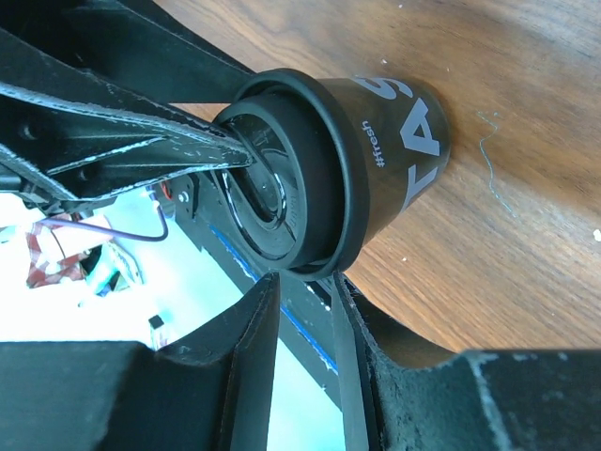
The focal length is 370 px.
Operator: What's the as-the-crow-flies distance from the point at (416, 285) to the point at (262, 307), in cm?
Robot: Just about 18.0 cm.
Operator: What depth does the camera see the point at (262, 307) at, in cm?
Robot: It's about 10.1 cm away.
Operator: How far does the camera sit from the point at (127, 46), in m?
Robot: I'd say 0.146 m.
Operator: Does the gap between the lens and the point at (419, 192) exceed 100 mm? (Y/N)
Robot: Y
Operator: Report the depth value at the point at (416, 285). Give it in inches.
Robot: The depth is 10.1 in.
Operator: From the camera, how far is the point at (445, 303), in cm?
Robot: 24.5 cm from the camera.
